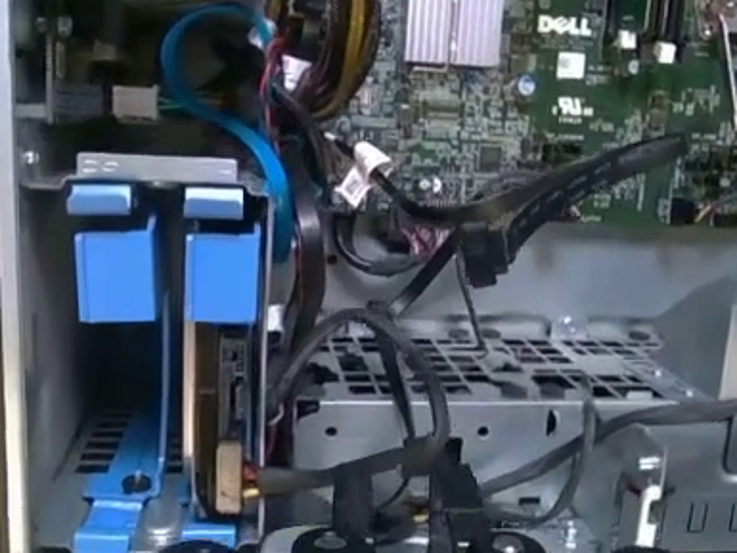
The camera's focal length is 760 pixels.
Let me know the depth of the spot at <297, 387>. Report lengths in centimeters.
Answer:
Somewhere near 30.0 centimeters.
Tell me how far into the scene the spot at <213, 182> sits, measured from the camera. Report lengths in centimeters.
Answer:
Somewhere near 21.2 centimeters.
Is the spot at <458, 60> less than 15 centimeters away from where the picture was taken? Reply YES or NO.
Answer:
NO.
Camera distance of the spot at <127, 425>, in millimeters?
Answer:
About 310 millimeters from the camera.
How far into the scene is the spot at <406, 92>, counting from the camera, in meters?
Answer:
About 0.349 meters from the camera.
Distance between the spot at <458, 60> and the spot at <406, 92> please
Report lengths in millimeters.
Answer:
~27 millimeters
